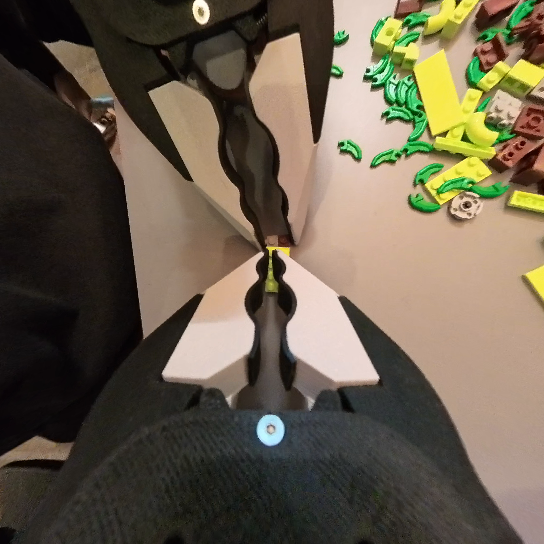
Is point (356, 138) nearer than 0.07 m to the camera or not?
no
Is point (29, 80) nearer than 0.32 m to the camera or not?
yes
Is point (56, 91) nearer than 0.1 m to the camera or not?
no
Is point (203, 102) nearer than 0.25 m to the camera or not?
yes
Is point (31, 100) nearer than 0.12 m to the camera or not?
no
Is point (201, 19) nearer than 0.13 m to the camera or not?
yes
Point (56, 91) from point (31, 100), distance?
0.140 m
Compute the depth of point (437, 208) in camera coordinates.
0.142 m
